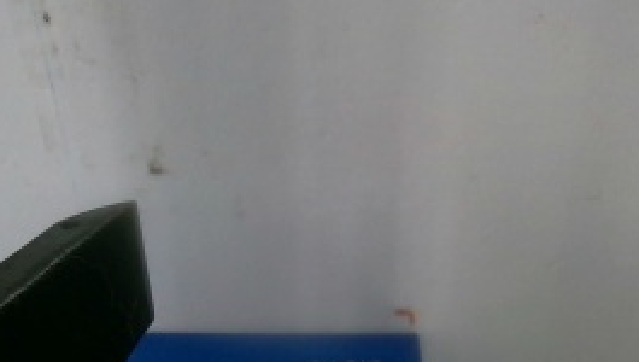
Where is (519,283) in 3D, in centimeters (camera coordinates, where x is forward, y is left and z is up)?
(24.2, -9.5, -4.9)

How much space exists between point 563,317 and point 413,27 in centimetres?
15.4

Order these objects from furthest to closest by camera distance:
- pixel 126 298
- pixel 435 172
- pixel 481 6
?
pixel 435 172
pixel 481 6
pixel 126 298

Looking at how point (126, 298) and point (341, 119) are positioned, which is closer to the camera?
point (126, 298)

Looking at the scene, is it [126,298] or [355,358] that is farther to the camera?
[355,358]

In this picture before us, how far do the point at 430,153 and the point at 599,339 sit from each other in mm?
128

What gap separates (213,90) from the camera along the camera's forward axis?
0.757 ft

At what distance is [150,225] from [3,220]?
0.072 m

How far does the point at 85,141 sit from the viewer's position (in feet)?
0.799

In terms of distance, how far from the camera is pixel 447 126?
8.86 inches

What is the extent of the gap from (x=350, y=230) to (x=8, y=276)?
18.1 cm

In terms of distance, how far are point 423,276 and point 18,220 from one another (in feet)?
0.641

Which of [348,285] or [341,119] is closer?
[341,119]

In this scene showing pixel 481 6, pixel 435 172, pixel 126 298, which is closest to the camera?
pixel 126 298

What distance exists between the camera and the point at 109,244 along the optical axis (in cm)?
8.4

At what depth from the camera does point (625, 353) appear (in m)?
0.247

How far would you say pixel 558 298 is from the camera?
9.52 inches

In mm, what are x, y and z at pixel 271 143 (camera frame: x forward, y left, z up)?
(235, 21, 16)

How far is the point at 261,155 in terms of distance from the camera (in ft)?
0.777

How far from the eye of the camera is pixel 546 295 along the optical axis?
0.794 ft

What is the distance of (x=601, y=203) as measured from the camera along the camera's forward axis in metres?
0.227

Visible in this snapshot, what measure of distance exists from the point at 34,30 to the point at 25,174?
0.217 feet

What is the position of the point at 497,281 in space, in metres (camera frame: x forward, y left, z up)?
(0.242, -0.085, -0.048)
